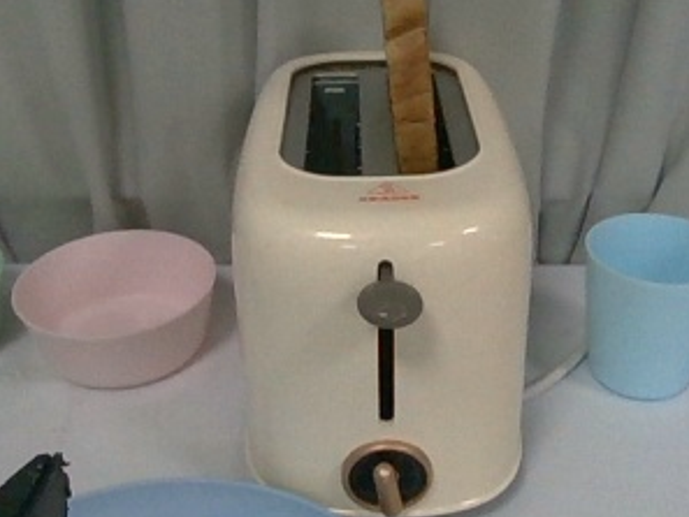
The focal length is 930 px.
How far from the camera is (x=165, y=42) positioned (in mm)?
519

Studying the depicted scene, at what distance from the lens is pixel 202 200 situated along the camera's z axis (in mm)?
594

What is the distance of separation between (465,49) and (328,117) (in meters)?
0.091

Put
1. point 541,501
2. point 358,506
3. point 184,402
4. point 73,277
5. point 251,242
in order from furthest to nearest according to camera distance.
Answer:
point 73,277
point 184,402
point 541,501
point 358,506
point 251,242

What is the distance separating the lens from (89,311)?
0.584m

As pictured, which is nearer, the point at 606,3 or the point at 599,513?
the point at 599,513

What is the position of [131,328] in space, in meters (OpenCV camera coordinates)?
(-0.133, 0.043, 0.576)

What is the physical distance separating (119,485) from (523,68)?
31.1cm

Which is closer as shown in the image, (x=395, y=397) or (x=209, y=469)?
(x=395, y=397)

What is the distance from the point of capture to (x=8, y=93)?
1.853ft

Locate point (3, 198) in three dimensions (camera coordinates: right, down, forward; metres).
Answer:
(-0.225, -0.040, 0.604)

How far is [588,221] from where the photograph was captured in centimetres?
60.2

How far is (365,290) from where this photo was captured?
35.1 cm

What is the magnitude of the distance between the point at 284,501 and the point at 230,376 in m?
0.132

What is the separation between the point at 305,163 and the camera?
410 millimetres

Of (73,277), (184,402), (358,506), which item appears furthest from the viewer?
(73,277)

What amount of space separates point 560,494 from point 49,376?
0.293 metres

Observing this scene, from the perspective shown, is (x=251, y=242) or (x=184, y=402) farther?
(x=184, y=402)

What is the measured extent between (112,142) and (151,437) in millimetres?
192

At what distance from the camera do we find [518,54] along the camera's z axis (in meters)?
0.518

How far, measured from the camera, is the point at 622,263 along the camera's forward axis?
1.727 ft

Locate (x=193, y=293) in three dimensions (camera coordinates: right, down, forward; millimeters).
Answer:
(-94, 22, 577)

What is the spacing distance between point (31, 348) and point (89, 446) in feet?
0.328
